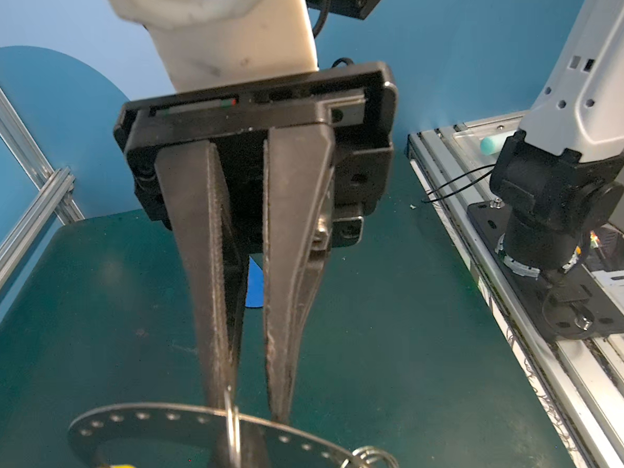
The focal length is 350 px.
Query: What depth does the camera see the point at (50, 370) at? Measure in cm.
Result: 40.8
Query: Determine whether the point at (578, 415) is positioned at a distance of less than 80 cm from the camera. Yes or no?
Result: yes
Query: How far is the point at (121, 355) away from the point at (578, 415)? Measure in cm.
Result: 46.8
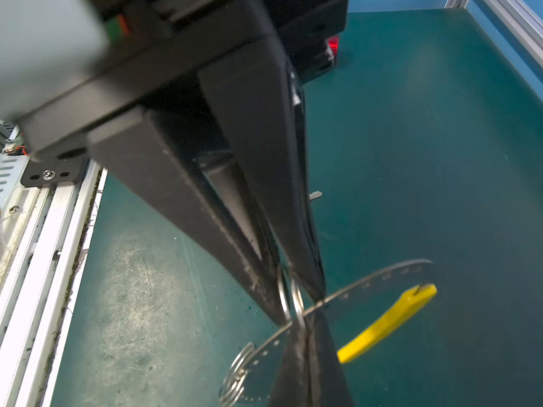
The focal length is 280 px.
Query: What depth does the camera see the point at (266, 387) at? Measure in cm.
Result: 12.0
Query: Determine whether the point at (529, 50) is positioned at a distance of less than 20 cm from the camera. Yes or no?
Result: no
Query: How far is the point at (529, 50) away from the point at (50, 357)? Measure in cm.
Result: 78.4
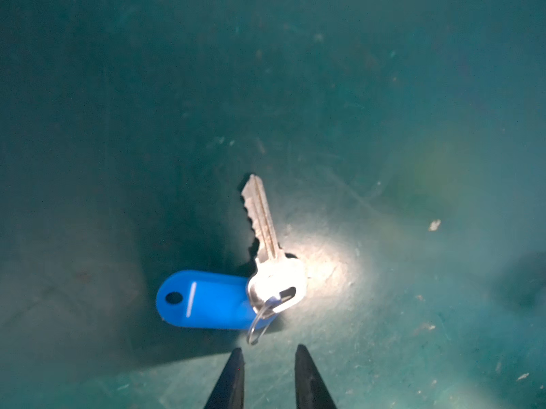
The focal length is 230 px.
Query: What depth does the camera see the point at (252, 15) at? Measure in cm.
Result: 6.8
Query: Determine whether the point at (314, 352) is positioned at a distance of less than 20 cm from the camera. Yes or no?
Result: yes
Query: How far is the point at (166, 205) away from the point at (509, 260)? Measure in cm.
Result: 18.1
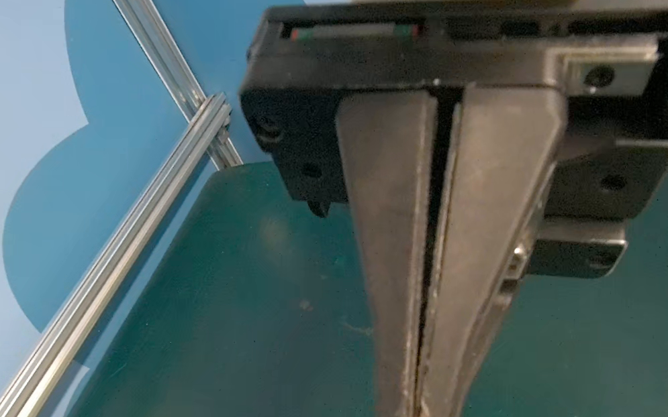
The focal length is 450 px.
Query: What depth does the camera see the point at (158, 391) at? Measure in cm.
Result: 49.6
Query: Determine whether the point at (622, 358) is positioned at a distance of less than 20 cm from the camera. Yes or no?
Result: no
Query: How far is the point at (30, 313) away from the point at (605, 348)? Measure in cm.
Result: 60.0
